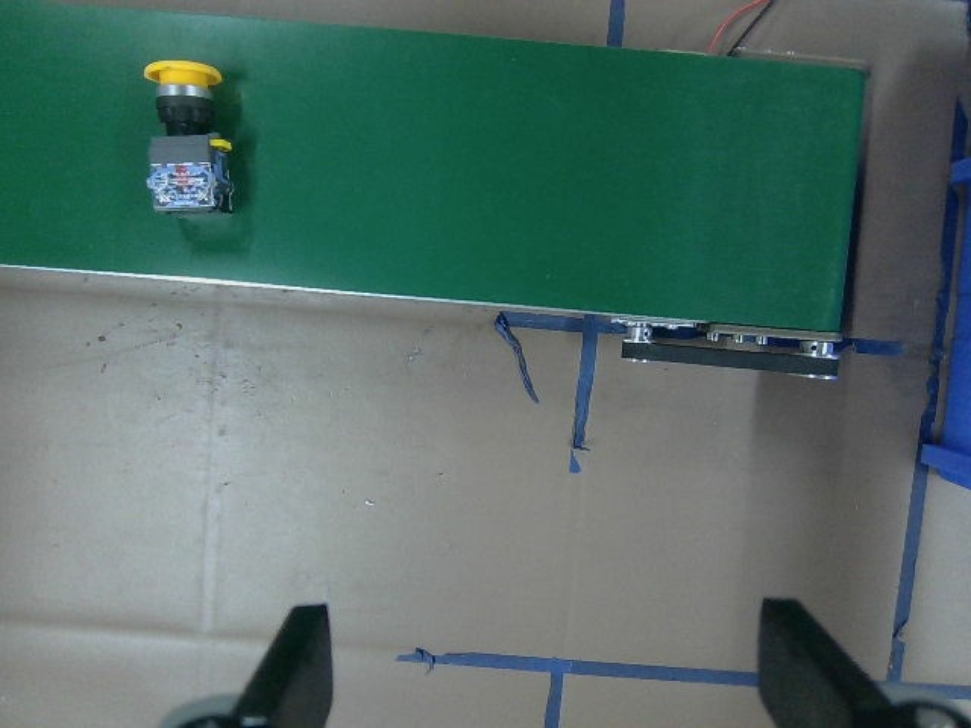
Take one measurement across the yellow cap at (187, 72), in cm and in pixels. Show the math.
True size ≈ 3.9 cm
Edge pixels: (144, 70), (220, 75)
Size in pixels = √((220 − 144)² + (75 − 70)²) = 76 px
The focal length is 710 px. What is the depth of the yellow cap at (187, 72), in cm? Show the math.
Depth = focal length × true size ÷ size in pixels = 710 × 3.9 ÷ 76 = 36.4 cm
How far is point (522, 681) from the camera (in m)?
0.493
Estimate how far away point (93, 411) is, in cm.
47.8
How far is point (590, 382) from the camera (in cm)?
47.9
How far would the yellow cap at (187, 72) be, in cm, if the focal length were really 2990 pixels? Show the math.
Depth = focal length × true size ÷ size in pixels = 2990 × 3.9 ÷ 76 = 153.4 cm
